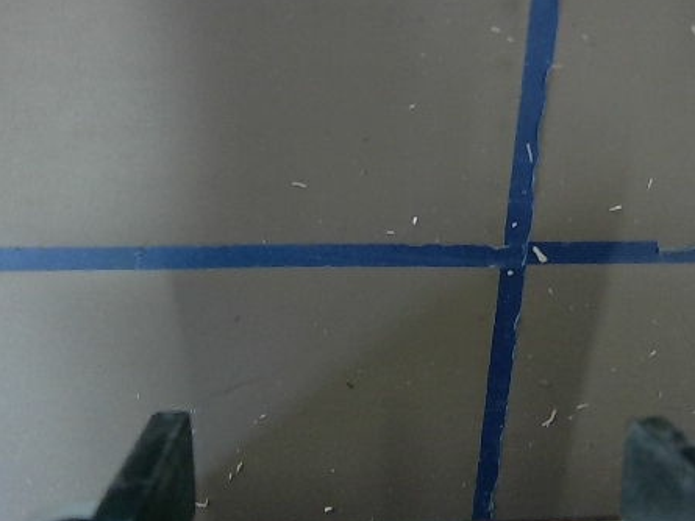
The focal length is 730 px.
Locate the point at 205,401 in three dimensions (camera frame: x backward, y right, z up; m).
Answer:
(-0.306, -0.059, -0.059)

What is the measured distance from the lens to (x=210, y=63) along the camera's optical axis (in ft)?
0.790

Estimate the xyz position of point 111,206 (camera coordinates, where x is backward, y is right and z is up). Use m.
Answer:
(-0.264, -0.085, 0.019)

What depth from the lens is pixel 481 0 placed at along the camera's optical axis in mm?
233

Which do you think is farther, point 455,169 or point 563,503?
point 563,503

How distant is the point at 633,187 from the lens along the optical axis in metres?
0.264

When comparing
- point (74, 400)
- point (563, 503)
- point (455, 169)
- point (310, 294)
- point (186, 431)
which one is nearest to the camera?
point (186, 431)

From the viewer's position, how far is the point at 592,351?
0.298 meters

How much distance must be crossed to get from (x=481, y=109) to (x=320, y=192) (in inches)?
2.51

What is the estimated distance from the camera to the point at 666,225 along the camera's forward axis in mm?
271

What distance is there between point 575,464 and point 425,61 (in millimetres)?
194

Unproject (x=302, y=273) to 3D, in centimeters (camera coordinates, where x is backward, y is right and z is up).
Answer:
(-27.9, -1.7, -0.5)

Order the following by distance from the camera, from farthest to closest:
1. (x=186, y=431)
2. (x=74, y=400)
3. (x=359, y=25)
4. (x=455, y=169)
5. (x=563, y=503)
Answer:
(x=563, y=503), (x=74, y=400), (x=455, y=169), (x=359, y=25), (x=186, y=431)

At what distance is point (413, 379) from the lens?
303 mm

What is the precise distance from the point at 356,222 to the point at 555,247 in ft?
0.249

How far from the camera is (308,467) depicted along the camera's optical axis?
1.062ft

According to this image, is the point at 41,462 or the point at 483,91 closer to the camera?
the point at 483,91

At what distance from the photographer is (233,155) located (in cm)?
25.6

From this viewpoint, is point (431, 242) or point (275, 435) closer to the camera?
point (431, 242)

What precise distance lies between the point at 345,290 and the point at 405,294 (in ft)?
0.076

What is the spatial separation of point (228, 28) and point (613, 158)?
141 mm

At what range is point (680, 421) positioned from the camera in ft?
1.037

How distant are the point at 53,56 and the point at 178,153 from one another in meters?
0.050
